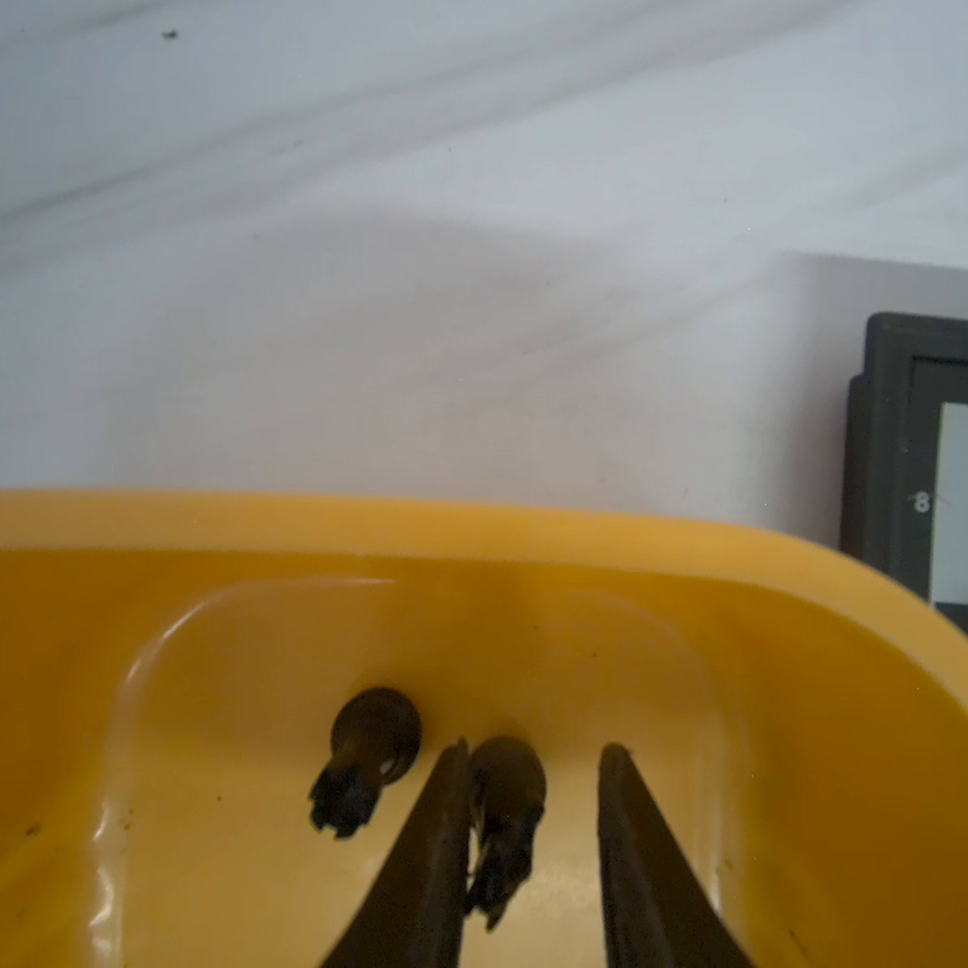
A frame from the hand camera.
<question>In a list sorted by increasing x-coordinate, would an object exactly at the image centre come before or after the yellow tray located at (62,673)?</question>
<answer>After.</answer>
<question>To turn away from the yellow tray located at (62,673), should the wrist camera pan left or right?</question>
<answer>Right.</answer>
